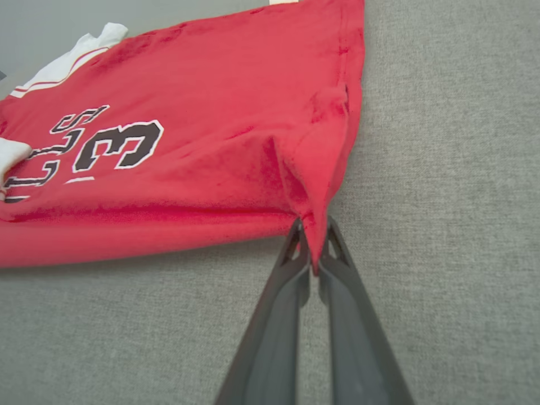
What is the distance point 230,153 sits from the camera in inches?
5.81

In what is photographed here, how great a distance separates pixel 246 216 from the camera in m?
0.145

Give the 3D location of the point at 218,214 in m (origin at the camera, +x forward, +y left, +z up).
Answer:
(0.152, 0.027, -0.006)

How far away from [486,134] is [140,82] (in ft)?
0.856

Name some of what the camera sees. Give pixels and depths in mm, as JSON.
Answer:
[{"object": "jersey", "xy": [179, 113], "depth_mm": 206}]

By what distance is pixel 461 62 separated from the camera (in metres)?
0.151

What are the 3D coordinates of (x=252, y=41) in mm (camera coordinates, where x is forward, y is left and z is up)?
(225, 14, 129)

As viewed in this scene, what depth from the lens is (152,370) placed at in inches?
5.57

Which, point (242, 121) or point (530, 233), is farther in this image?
point (242, 121)

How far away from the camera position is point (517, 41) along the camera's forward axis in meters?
0.145

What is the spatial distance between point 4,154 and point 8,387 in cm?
18.6

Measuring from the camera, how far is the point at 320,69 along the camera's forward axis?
7.09 inches

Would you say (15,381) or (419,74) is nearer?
(419,74)

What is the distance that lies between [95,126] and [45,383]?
18.2 centimetres

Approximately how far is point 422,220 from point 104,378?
0.585 ft

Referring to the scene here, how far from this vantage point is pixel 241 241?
14.5 centimetres

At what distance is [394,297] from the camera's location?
110 mm

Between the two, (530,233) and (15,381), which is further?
(15,381)
